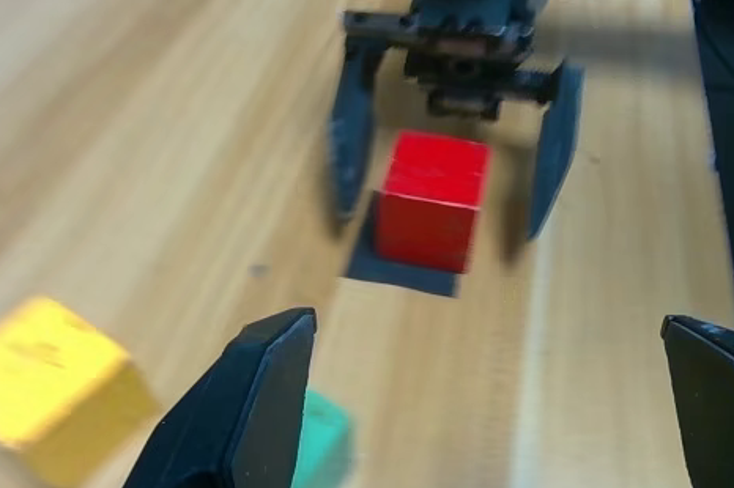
The width of the red block near x=429, y=195 is 1.5 in.
The longest measurement of the red block near x=429, y=195 is around 2.1 in.
The yellow block near x=55, y=392 has a depth from the camera of 7.0 in.
